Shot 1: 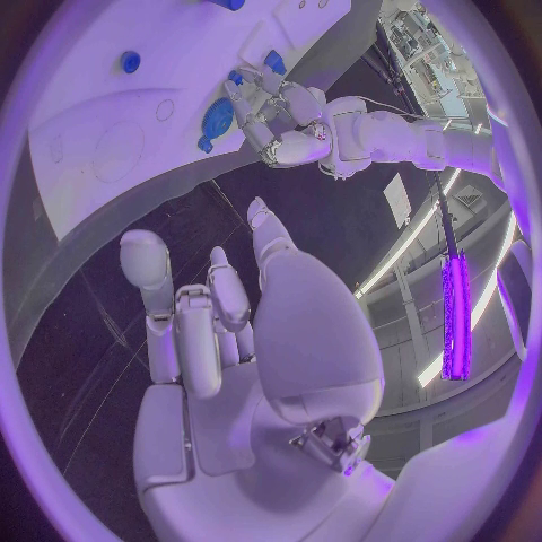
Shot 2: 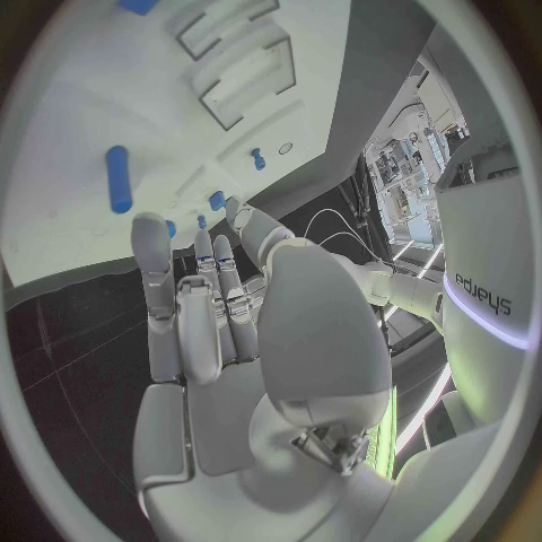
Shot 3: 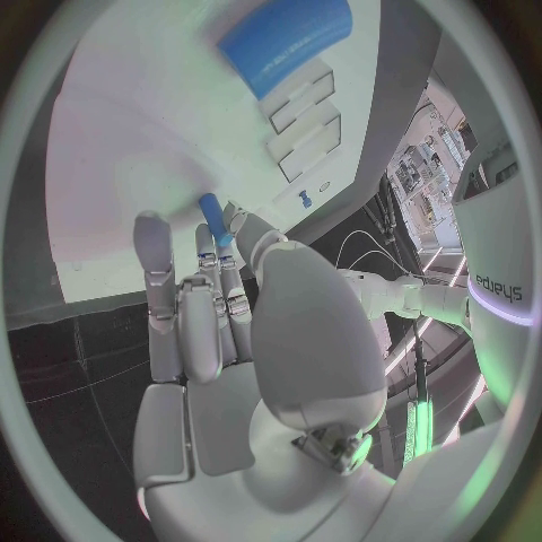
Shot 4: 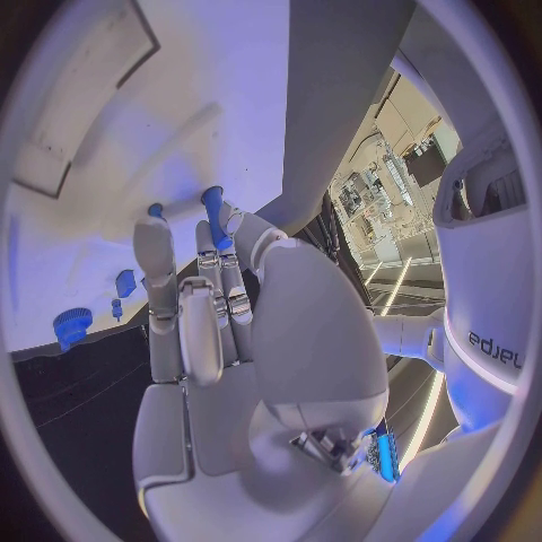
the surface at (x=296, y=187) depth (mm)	248
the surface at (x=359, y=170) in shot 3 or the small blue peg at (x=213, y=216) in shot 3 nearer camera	small blue peg at (x=213, y=216) in shot 3
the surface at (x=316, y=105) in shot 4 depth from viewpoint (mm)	105
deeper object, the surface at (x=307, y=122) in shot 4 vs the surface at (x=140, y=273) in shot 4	surface at (x=140, y=273) in shot 4
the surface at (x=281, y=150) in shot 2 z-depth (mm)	197
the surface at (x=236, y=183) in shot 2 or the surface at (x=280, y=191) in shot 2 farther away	surface at (x=280, y=191) in shot 2
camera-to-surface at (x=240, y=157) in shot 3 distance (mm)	118
